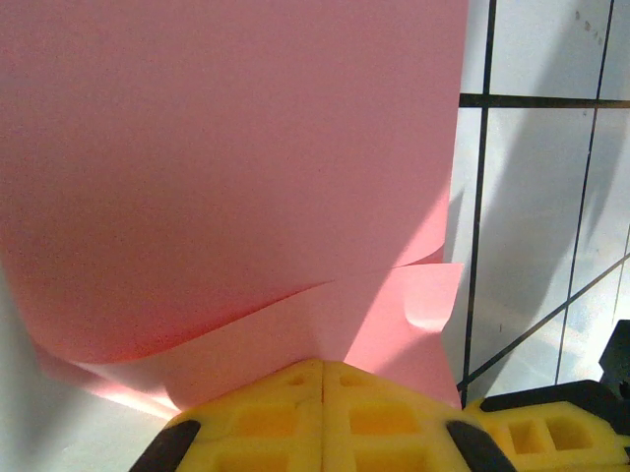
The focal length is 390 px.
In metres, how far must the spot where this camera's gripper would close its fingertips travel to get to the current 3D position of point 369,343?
0.02

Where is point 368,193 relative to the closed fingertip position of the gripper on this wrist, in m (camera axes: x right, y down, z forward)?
(0.012, -0.045, 0.001)

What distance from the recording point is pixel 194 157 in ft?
0.22

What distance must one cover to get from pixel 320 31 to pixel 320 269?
50 mm

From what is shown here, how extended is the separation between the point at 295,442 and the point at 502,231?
0.12 meters

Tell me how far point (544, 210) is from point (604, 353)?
59 millimetres

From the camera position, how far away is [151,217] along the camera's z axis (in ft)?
0.21

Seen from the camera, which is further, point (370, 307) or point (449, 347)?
point (449, 347)

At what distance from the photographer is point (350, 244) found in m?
0.09

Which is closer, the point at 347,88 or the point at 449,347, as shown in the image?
the point at 347,88

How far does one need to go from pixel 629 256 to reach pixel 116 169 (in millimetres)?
331

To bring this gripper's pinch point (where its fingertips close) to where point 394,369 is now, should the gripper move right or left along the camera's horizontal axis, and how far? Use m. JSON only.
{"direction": "right", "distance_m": 0.022}

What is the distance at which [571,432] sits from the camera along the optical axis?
4.58 inches

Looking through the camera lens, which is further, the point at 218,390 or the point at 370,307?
the point at 370,307

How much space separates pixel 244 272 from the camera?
7.7 cm

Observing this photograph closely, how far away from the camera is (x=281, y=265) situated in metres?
0.08

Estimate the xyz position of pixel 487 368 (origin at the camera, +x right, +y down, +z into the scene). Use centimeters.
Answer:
(7.0, 5.2, 15.6)

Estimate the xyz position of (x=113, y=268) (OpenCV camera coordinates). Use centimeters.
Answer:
(-3.2, 0.5, 6.2)

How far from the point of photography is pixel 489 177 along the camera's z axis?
0.422 ft

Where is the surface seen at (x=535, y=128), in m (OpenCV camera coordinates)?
(0.082, -0.041, 0.143)

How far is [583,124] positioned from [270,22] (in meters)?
0.17

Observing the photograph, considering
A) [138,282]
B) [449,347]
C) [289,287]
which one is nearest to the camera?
[138,282]

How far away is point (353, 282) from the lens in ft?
0.32

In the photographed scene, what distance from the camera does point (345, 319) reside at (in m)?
0.10

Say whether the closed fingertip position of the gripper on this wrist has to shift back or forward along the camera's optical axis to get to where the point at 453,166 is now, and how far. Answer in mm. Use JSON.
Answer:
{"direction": "forward", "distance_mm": 21}

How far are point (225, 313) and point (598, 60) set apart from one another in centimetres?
19.3

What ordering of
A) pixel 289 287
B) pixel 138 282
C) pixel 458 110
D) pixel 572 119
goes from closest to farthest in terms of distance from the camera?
1. pixel 138 282
2. pixel 289 287
3. pixel 458 110
4. pixel 572 119
